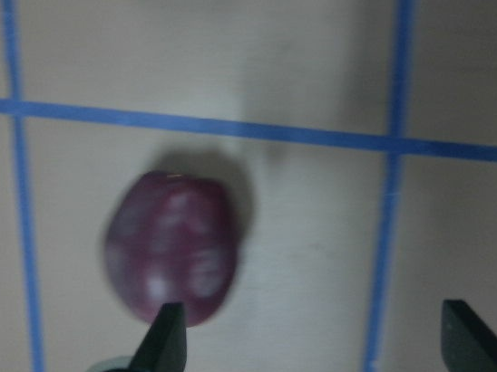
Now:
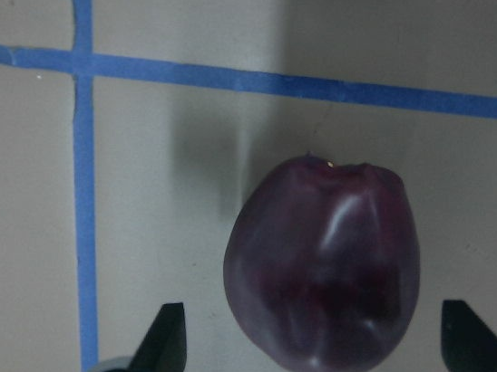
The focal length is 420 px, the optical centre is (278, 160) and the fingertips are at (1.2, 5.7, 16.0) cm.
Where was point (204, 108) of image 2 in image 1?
[103, 138]
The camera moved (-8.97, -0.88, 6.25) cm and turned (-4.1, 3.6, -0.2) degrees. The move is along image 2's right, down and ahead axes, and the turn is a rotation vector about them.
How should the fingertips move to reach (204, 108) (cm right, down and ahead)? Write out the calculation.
Same point in image 1: (103, 138)
Lens distortion: small
With the camera's turn undone = (103, 138) rotated by (4.1, -3.6, 0.2) degrees = (70, 106)
Shift in x = 70 - 204 = -134 px
Pixels from centre = 70 - 278 = -208 px
Depth = (focal length * move right - pixels from centre * move ahead) / shift = (420 * (-8.97) - (-208) * 6.25) / (-134) = (-3767.4 - (-1300)) / (-134) = -2467.4 / (-134) = 18.4 cm
Right of the camera = (x - centre x) * depth / focal length = (204 - 278) * 18.4 / 420 = -3.2 cm
Down from the camera = (y - centre y) * depth / focal length = (108 - 160) * 18.4 / 420 = -2.3 cm
Offset = (right, down, depth) - fingertips = (-3.2, -2.3, 18.4) - (1.2, 5.7, 16.0) = (-4.4, -8.0, 2.4) cm
Between the fingers? no
